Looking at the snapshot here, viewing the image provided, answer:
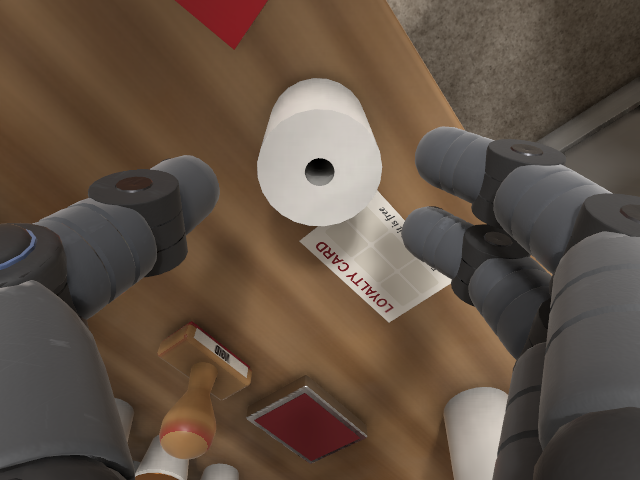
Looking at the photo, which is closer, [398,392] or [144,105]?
[144,105]

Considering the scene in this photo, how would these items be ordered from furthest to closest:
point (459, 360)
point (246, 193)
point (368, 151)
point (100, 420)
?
1. point (459, 360)
2. point (246, 193)
3. point (368, 151)
4. point (100, 420)

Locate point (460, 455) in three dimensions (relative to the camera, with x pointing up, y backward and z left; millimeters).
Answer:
(-150, -294, -98)

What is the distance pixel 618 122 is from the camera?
1021 millimetres

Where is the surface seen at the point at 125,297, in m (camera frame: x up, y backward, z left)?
(-0.037, -0.274, 0.126)

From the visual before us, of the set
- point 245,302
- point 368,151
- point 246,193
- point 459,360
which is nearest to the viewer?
point 368,151

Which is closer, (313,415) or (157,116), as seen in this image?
(157,116)

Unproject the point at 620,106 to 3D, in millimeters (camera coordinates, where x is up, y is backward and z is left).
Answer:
(327, -1036, -737)

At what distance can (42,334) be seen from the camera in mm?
70

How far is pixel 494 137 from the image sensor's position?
1.148 meters

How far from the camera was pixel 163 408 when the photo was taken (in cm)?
33.3

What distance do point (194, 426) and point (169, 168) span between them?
0.544 feet

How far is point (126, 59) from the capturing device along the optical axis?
199 mm

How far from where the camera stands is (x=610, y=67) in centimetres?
105.8

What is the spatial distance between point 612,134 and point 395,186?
103.4cm

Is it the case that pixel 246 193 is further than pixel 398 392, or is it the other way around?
pixel 398 392

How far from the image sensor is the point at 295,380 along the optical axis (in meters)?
0.316

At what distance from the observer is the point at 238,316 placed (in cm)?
28.4

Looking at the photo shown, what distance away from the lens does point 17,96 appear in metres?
0.207

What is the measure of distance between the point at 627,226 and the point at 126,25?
8.12 inches

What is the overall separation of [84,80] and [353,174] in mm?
140

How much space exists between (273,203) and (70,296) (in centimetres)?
9.3

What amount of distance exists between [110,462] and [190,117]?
0.600 feet
